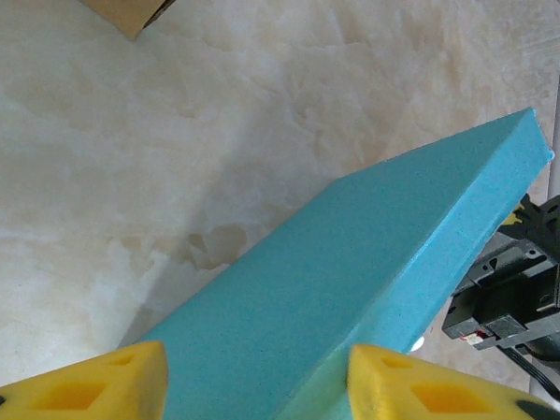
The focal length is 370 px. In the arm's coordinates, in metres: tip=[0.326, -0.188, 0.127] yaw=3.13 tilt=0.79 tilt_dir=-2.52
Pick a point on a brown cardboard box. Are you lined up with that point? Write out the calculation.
Brown cardboard box: pixel (131, 16)
Spot straight below the gripper: (257, 361)
Offset right in the image: about 0.003 m
Offset up in the image: about 0.129 m
Image right, in the arm's axes = (cos(yaw), sin(yaw)) = (cos(3.13), sin(3.13)) = (-1.000, 0.012)
Image up, in the arm's axes = (-sin(yaw), cos(yaw)) = (-0.012, -1.000)
Move = offset right * image right + offset up * image up = 0.003 * (-1.000, 0.012) + 0.129 * (-0.012, -1.000) = (-0.005, -0.129) m
Goal = tip + move = (0.326, -0.188) + (-0.005, -0.129) = (0.321, -0.317) m
Length of the move = sqrt((-0.005)^2 + (-0.129)^2) = 0.129 m
Lined up (within 0.02 m)? 0.129 >= 0.02, so no
